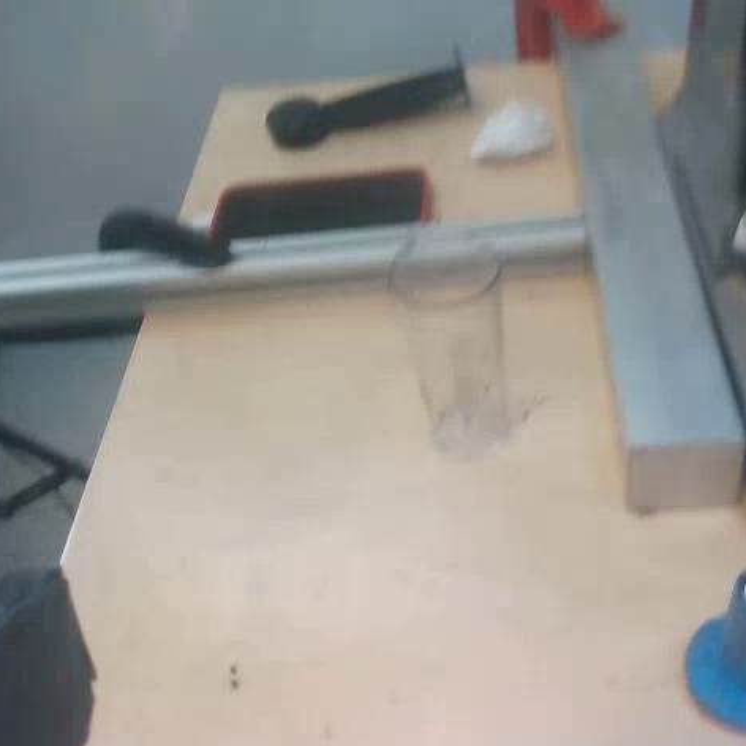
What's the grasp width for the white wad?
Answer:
approx. 49 millimetres
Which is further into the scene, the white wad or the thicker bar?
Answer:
the white wad
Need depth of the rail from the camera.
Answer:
approx. 588 millimetres
